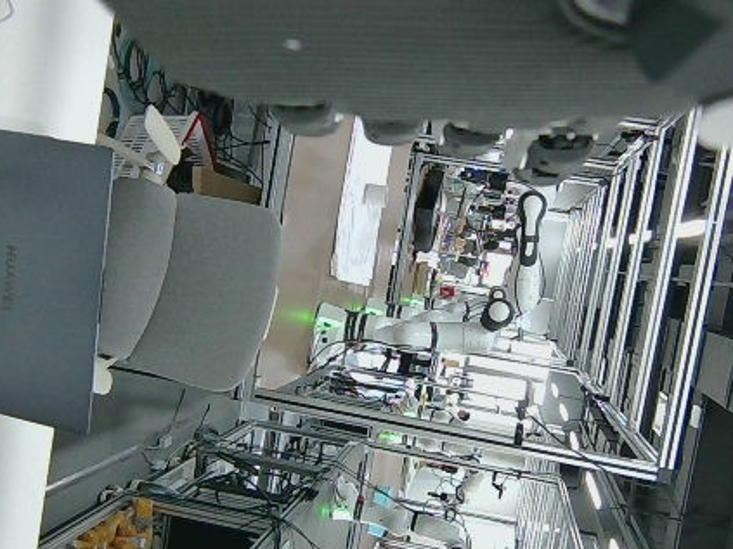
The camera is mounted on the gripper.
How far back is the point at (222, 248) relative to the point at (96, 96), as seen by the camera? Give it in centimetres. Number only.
22.2
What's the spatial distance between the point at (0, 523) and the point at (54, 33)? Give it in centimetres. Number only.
62.5
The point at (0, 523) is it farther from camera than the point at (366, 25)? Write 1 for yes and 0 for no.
1
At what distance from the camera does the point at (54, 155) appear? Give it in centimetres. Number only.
89.3
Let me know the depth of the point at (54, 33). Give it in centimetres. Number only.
101.7
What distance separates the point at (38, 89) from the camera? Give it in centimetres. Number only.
100.4
